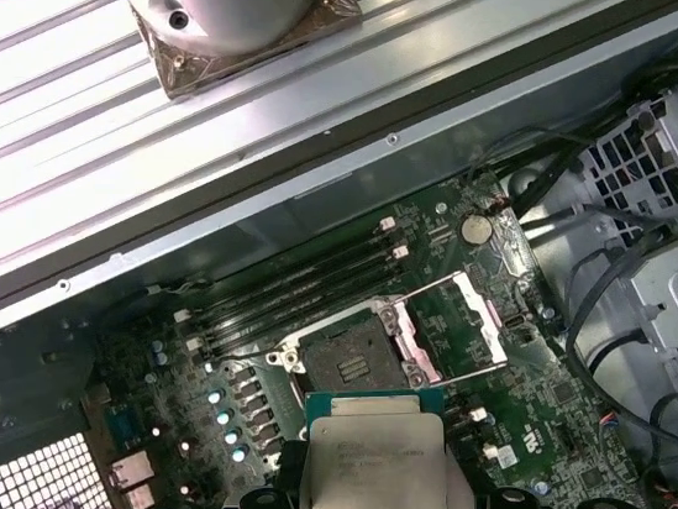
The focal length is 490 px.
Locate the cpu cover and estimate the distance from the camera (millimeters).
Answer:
[462,328], 326 millimeters

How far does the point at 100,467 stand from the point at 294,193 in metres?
0.223

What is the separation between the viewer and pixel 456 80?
0.191 meters

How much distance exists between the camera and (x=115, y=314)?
29.2 centimetres

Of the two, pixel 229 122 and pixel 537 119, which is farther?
pixel 229 122

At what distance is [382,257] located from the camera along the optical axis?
0.329 m

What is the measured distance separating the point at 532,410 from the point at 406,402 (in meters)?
0.196

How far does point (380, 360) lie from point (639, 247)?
165 mm

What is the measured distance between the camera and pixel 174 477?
321mm

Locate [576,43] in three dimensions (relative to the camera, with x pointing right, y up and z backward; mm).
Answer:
(92, 82, -190)

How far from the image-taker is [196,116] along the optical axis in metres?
0.375

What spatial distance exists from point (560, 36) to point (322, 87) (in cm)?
21.0

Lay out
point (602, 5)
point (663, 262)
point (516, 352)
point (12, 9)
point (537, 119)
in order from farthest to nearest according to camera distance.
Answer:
point (12, 9) > point (602, 5) > point (516, 352) > point (537, 119) > point (663, 262)

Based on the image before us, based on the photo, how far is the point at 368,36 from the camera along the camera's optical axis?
0.376m

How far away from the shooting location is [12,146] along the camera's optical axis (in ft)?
1.241

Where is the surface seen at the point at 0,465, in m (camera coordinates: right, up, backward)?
(-0.159, -0.099, -0.227)

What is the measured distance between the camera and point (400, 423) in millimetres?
153

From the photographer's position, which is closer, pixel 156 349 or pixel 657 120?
pixel 657 120
